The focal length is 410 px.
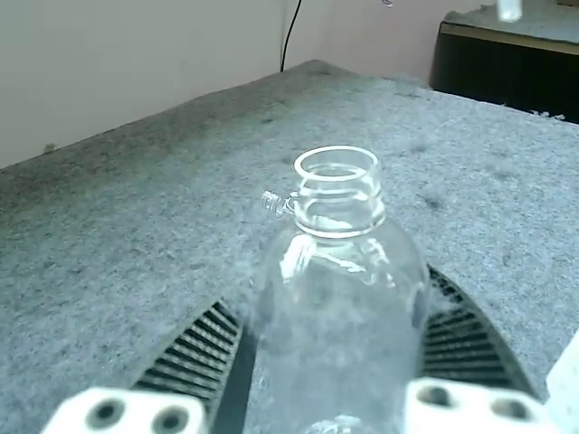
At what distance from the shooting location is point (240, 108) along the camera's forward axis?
1.826 feet

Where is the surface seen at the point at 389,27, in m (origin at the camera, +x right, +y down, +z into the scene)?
(0.223, -0.420, 0.911)

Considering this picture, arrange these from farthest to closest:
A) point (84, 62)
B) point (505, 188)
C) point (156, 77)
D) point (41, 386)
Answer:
point (156, 77)
point (84, 62)
point (505, 188)
point (41, 386)

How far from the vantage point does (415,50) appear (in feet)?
3.452

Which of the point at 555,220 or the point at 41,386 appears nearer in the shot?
the point at 41,386

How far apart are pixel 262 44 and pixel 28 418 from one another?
577 millimetres

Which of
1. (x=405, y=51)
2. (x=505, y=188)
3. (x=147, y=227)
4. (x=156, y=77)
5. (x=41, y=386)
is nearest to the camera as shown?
(x=41, y=386)

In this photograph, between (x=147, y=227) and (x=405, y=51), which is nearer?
(x=147, y=227)

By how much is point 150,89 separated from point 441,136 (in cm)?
36.6

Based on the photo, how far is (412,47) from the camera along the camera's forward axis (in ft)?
3.373

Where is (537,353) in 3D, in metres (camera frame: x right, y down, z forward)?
(0.149, 0.082, 0.245)

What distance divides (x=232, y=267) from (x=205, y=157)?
17.9 cm

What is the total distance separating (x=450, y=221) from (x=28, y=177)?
40.4 centimetres

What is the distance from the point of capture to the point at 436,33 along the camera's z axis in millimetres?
1109

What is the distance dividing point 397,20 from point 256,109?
0.555 metres

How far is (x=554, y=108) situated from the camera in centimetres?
113.6

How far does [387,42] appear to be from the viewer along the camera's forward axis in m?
0.930

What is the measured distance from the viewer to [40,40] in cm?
40.8

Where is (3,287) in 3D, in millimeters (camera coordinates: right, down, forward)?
(-202, 51, 289)

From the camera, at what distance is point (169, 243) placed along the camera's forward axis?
32.8cm

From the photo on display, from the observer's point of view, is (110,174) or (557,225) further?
(110,174)

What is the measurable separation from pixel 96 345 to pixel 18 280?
95 mm

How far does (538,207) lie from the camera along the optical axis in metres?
0.370
